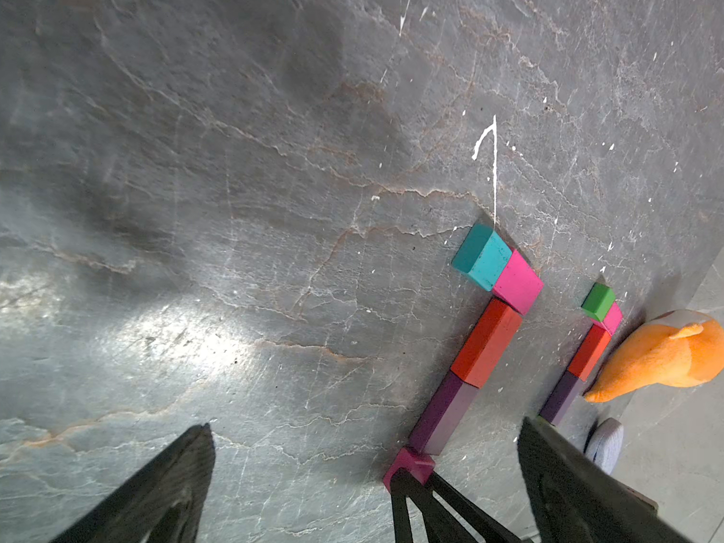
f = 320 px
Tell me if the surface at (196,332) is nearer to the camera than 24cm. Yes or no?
yes
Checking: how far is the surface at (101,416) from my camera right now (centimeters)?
12.3cm
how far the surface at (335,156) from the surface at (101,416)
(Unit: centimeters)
13.1cm
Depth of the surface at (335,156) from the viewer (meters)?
0.135m
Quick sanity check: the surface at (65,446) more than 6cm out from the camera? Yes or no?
yes
